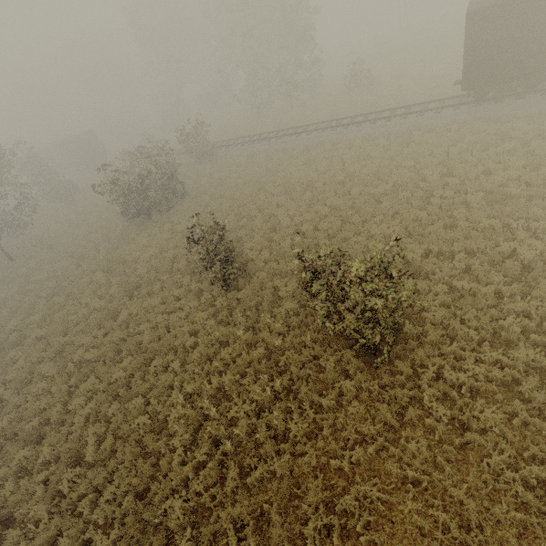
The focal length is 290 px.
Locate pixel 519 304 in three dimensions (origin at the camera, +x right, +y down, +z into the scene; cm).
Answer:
(697, 89, 818)

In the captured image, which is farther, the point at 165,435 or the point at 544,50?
the point at 544,50

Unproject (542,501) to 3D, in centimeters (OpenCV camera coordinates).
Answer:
(515, 436, 556)

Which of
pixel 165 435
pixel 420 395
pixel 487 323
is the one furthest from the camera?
pixel 165 435

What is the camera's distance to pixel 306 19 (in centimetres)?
2969

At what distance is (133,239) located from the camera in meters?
21.0

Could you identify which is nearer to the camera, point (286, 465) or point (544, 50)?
point (286, 465)

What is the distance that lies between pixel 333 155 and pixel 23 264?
27000mm

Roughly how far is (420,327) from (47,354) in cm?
1588

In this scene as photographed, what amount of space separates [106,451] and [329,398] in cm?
720

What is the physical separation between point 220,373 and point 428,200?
11869mm

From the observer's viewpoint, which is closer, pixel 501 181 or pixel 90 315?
pixel 501 181

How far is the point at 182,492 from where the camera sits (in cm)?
737

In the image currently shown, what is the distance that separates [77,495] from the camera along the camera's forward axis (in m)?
8.58

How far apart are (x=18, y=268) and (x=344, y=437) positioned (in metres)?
29.0

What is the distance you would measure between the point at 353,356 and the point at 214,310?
619cm

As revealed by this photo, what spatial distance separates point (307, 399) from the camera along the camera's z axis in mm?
8139

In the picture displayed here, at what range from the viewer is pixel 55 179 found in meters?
34.1

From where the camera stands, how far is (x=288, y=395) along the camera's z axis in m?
8.86

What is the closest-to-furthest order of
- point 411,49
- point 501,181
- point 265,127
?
point 501,181 → point 265,127 → point 411,49

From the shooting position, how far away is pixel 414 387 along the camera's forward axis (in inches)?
309

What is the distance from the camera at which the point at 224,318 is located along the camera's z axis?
11.8 m
